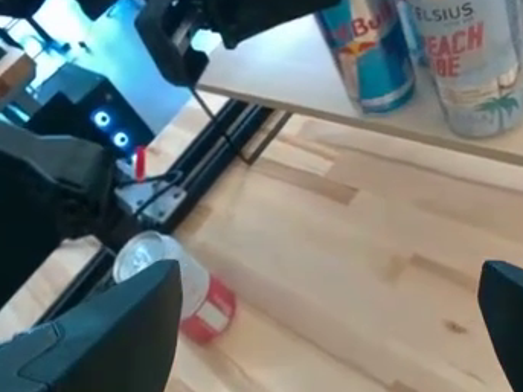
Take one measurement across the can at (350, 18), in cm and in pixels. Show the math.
Actual size ≈ 4.7 cm
Opposite edges: (321, 26), (395, 7)
Size in the image = √((395 − 321)² + (26 − 7)²) = 76 px
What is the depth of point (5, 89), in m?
1.391
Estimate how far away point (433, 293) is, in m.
0.436
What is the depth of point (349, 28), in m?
0.314
